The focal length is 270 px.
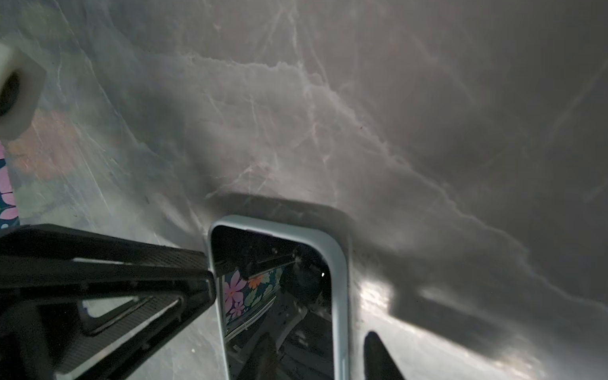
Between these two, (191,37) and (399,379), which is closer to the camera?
(399,379)

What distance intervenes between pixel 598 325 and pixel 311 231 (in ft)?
0.30

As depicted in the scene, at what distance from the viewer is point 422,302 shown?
0.311 ft

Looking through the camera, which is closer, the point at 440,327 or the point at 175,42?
the point at 440,327

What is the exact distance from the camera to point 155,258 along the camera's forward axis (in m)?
0.14

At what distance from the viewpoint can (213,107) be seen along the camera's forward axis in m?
0.13

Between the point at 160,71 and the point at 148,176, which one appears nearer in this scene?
the point at 160,71

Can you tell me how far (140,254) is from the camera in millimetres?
141

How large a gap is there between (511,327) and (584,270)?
0.03 metres

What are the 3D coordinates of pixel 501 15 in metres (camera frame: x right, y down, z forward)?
(0.052, -0.043, 0.069)

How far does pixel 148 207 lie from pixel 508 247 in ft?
0.66

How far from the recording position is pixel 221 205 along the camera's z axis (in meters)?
0.14

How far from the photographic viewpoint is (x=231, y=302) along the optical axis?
140 mm

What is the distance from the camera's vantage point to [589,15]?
0.06 m

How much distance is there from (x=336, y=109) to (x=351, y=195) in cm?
3.1

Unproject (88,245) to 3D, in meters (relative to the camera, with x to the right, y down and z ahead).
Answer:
(-0.103, 0.025, 0.132)

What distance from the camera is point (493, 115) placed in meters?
0.07

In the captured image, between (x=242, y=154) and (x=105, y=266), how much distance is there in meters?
0.07

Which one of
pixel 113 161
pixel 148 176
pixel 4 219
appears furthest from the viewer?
pixel 4 219

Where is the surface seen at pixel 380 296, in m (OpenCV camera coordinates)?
(0.031, 0.039, 0.103)

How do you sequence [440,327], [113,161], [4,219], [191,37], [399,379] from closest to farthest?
[399,379] → [440,327] → [191,37] → [113,161] → [4,219]

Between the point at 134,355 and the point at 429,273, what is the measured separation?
0.12 meters

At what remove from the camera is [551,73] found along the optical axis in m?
0.07
